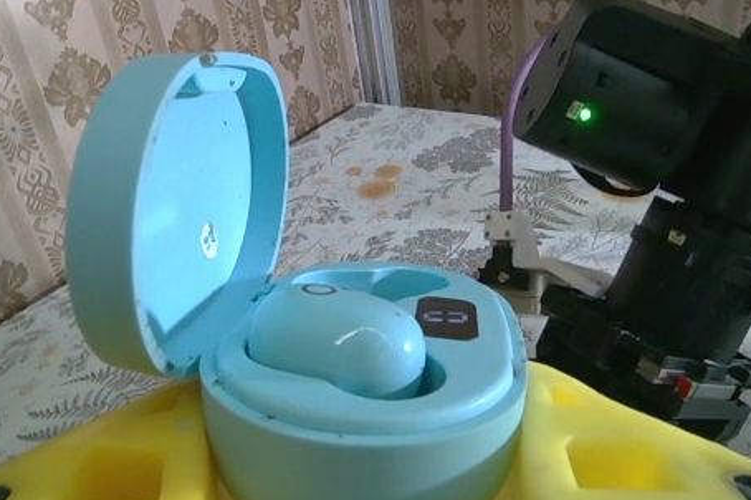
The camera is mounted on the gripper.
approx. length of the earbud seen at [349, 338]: 2.1 centimeters.
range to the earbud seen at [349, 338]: 7.0 centimeters.
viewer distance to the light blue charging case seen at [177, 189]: 9.0 centimeters.
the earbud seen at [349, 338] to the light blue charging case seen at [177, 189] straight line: 3.5 centimeters.
